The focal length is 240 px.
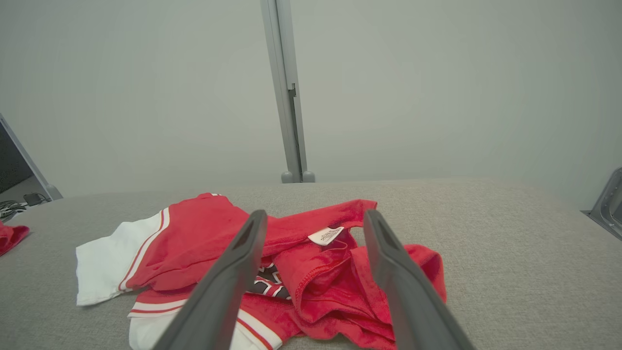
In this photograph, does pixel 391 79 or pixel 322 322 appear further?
pixel 391 79

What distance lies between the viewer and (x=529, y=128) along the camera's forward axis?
2.091ft

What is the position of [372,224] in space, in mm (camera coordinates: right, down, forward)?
(24, 12, 94)

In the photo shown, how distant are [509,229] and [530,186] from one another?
0.154 metres

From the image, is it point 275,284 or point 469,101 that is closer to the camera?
point 275,284

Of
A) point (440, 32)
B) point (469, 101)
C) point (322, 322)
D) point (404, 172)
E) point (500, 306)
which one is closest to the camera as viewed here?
point (322, 322)

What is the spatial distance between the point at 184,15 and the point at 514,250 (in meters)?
0.821

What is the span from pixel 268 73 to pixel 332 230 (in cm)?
56.1

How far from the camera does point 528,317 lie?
20.4 cm

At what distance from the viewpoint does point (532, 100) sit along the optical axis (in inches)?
23.66

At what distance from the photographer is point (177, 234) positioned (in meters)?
0.317

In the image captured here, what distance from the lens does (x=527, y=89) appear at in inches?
23.23

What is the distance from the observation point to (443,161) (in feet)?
2.356

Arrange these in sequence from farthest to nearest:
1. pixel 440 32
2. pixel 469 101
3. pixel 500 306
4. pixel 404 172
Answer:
1. pixel 404 172
2. pixel 469 101
3. pixel 440 32
4. pixel 500 306

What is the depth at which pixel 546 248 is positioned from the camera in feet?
0.886

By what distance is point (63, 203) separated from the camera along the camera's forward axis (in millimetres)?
494

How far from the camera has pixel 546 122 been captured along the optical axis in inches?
24.57

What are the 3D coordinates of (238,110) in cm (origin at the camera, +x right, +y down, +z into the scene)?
(-21.1, -24.7, 70.5)

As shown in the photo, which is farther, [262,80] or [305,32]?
[262,80]

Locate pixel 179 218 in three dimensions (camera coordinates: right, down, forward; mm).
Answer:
(-194, 36, 352)

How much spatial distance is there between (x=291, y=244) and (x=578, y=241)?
347 mm

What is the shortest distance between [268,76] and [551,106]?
2.484ft

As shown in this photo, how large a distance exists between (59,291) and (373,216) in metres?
0.375
